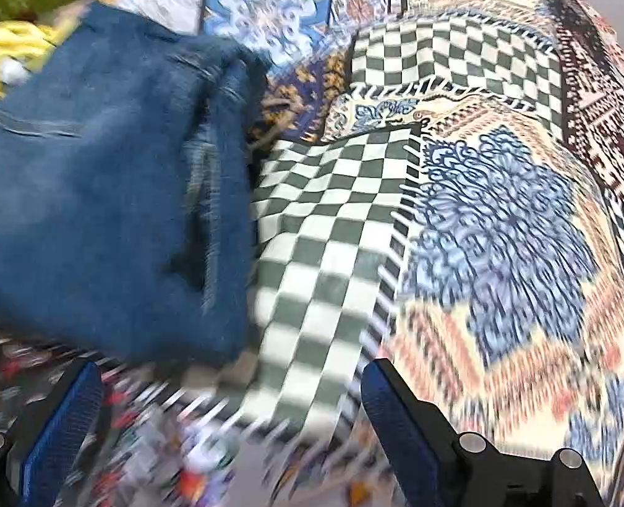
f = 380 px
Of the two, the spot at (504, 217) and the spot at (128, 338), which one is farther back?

The spot at (504, 217) sits farther back.

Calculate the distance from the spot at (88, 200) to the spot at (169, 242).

It comes to 0.048m.

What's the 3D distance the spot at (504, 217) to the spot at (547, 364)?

Straight line: 0.071m.

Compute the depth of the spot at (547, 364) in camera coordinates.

0.139m, roughly.

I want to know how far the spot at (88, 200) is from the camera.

It's about 0.161m away.

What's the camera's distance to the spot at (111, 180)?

The camera is 0.167m from the spot at (111, 180).

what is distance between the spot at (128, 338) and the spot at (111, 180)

Around 0.080m.

